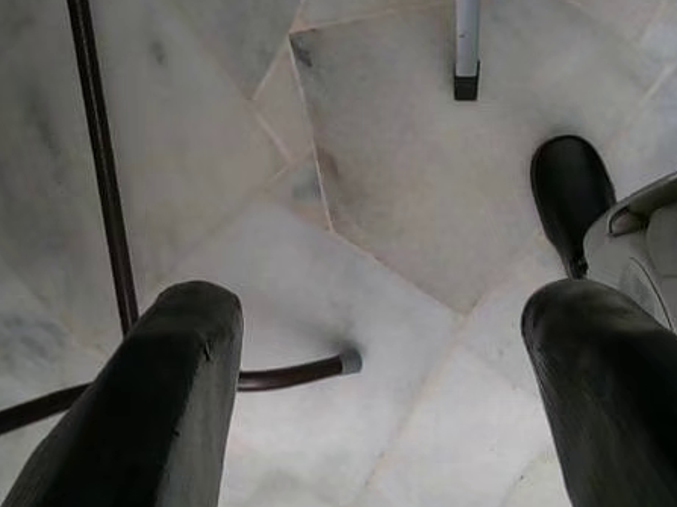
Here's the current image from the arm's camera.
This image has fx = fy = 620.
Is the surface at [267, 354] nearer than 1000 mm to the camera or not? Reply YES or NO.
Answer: YES
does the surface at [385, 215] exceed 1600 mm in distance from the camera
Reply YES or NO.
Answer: NO
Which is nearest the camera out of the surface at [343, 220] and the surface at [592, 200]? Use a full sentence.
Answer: For the surface at [343, 220] versus the surface at [592, 200], closer to the camera is the surface at [592, 200].
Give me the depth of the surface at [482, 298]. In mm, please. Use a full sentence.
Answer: The picture puts the surface at [482, 298] at a depth of 645 mm.
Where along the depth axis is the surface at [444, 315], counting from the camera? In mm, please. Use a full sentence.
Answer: The camera is separated from the surface at [444, 315] by 656 mm.
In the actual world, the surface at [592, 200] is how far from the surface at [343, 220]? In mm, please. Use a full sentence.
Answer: The actual distance between the surface at [592, 200] and the surface at [343, 220] is close to 249 mm.
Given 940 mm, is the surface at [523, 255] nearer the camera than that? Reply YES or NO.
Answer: YES
